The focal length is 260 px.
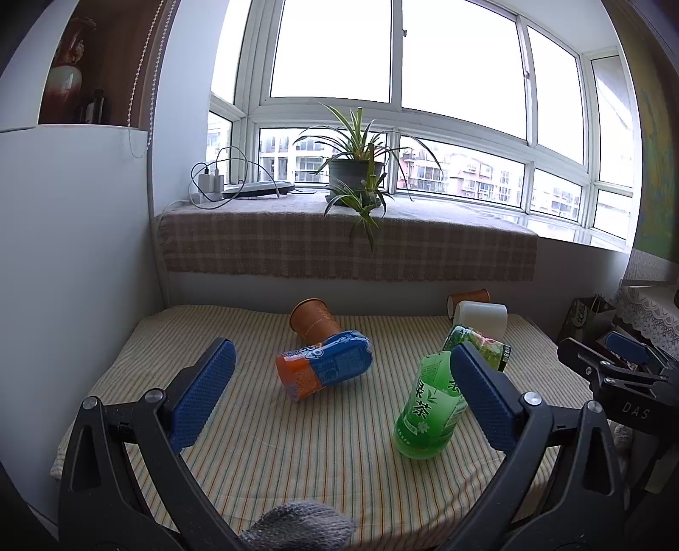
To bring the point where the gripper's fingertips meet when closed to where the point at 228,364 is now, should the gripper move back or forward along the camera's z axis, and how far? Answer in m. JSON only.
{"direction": "back", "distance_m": 0.038}

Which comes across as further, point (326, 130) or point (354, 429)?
point (326, 130)

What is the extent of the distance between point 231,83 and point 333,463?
4.342 feet

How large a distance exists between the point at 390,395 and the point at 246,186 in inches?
26.42

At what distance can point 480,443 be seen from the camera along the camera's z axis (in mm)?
234

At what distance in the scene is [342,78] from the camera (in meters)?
1.03

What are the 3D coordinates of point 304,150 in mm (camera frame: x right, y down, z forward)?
(-177, -578, 1179)

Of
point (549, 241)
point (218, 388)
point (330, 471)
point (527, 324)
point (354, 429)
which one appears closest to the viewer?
point (218, 388)

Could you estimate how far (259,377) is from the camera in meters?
0.34

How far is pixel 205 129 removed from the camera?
2.155 feet

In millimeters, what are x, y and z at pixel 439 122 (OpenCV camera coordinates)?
(498, -738, 1108)

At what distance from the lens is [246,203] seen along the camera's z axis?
0.59 m

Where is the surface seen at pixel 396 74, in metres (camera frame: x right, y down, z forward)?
(0.280, -0.967, 1.021)

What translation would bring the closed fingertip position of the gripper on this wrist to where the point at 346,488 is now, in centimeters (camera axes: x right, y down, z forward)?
(0.6, 18.4, 6.2)

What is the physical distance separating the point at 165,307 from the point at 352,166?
574 millimetres

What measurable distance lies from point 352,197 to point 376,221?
0.259ft

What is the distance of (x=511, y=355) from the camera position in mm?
396

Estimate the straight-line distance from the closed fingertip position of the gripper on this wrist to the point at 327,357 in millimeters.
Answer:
196

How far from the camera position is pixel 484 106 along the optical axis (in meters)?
1.12

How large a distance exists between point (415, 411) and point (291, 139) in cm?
125.1

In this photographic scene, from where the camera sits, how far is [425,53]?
39.17 inches

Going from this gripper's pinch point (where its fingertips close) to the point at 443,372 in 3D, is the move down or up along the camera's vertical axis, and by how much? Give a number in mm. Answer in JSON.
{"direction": "down", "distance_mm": 61}

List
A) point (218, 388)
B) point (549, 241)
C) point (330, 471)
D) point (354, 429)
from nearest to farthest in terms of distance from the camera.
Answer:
1. point (218, 388)
2. point (330, 471)
3. point (354, 429)
4. point (549, 241)

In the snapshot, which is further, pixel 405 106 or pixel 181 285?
pixel 405 106

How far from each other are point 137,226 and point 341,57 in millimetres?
1185

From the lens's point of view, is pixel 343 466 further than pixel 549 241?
No

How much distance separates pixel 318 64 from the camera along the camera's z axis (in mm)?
991
